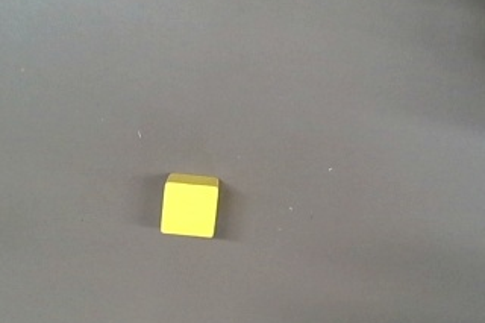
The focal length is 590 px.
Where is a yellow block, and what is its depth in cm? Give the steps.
Location: (188, 194)
Edge pixels: (187, 236), (193, 175)
Size in pixels = sqrt((193 - 187)^2 + (236 - 175)^2) = 61 px
Physical size: about 5.9 cm
Depth = focal length * physical size / size in pixels = 590 * 5.9 / 61 = 57.1 cm
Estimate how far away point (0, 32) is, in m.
0.573
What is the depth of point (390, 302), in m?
0.612
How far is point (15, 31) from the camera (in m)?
0.572
